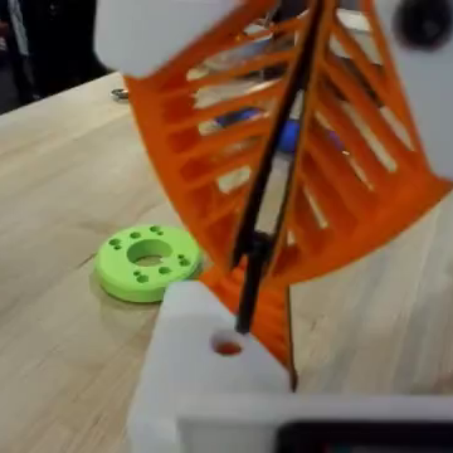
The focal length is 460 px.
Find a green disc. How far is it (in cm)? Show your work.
Position in the image: (147, 257)
Edge pixels: (96, 264), (199, 264)
Size in pixels = 199 − 96 = 103 px
True size ≈ 8.5 cm
Depth = focal length × true size / size in pixels = 460 × 8.5 / 103 = 38.0 cm
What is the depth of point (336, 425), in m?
0.097
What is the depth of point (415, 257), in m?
0.464
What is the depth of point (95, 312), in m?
0.366
